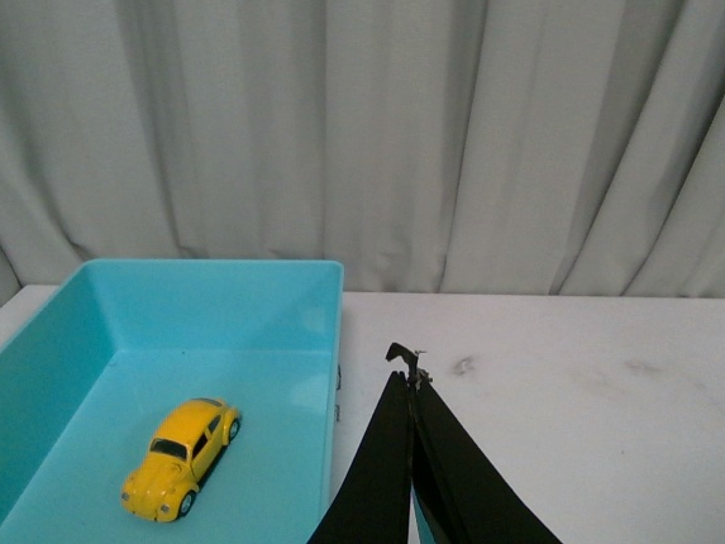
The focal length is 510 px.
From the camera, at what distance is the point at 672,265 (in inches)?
22.57

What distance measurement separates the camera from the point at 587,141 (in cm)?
48.0

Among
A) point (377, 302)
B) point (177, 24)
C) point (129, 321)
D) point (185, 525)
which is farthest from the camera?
point (377, 302)

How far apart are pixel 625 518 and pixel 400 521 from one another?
38.7cm

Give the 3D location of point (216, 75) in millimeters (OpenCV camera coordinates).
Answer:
(-130, -176, 445)

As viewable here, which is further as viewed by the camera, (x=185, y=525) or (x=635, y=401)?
(x=635, y=401)

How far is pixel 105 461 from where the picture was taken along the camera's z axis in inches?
15.30

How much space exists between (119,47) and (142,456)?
1.133ft

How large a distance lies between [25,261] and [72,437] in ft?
0.912

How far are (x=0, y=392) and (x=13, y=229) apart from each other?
279mm

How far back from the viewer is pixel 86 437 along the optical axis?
1.344ft

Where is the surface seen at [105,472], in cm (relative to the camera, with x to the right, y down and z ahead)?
(-19.6, 15.3, 37.9)

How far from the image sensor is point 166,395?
45.2 cm

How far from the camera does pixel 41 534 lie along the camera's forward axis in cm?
33.8

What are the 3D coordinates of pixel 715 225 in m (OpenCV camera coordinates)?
(0.371, -0.049, 0.534)

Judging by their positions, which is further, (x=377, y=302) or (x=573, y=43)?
(x=377, y=302)

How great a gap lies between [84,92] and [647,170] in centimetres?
54.4

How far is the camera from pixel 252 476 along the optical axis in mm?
378

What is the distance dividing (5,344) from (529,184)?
18.53 inches

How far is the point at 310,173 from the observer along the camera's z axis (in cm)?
50.6

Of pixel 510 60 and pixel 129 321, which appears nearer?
pixel 510 60

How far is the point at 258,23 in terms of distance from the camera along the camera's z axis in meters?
0.425

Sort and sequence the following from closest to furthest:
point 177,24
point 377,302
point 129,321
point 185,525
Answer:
point 185,525
point 177,24
point 129,321
point 377,302
